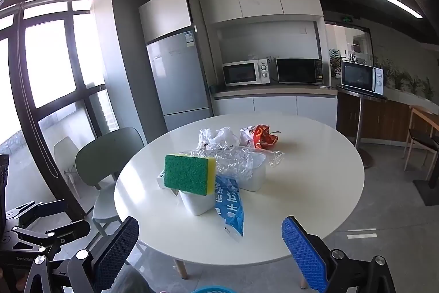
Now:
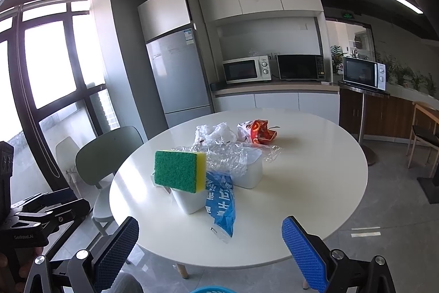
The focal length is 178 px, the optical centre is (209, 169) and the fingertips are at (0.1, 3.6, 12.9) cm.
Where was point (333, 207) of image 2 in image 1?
[331, 208]
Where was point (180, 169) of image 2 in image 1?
[191, 173]
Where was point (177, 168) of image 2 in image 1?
[188, 172]
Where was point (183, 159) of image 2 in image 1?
[194, 163]
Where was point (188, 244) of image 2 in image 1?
[197, 244]
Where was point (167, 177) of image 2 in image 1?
[177, 180]
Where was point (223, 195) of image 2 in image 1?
[230, 197]
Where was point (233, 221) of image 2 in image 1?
[242, 221]
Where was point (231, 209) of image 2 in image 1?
[241, 211]
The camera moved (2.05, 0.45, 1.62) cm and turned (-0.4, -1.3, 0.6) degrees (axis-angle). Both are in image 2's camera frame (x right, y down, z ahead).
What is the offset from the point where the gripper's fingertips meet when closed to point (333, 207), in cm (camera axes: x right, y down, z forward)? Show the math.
Match in image 1: (331, 208)
Lens distortion: too large to triangulate
Estimated depth ≈ 23.8 cm
Right of the camera ≈ 20.7 cm
Down from the camera ≈ 6.3 cm
From the fingertips = (right, down, depth) − fingertips = (20.7, 6.3, 23.8) − (0.1, 3.6, 12.9) = (20.6, 2.7, 10.9) cm
Between the fingers? no
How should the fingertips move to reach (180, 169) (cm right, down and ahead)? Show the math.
Match in image 1: (191, 173)
Lens distortion: small
Corrected for the turn = (191, 173) rotated by (0.4, 1.3, -0.6) degrees = (195, 172)
Parallax in x = 195 − 180 = 15 px
Pixels from centre = 195 − 209 = -14 px
Depth = (focal length × move right − pixels from centre × move ahead) ÷ parallax = (178 × 2.05 − (-14) × 1.62) ÷ 15 = (364.9 − (-22.68)) ÷ 15 = 387.58 ÷ 15 = 25.8 cm
Right of the camera = (x − centre x) × depth ÷ focal length = (180 − 209) × 25.8 ÷ 178 = -4.2 cm
Down from the camera = (y − centre y) × depth ÷ focal length = (169 − 169) × 25.8 ÷ 178 = 0.0 cm
From the fingertips = (right, down, depth) − fingertips = (-4.2, 0.0, 25.8) − (0.1, 3.6, 12.9) = (-4.3, -3.6, 12.9) cm
Between the fingers? no
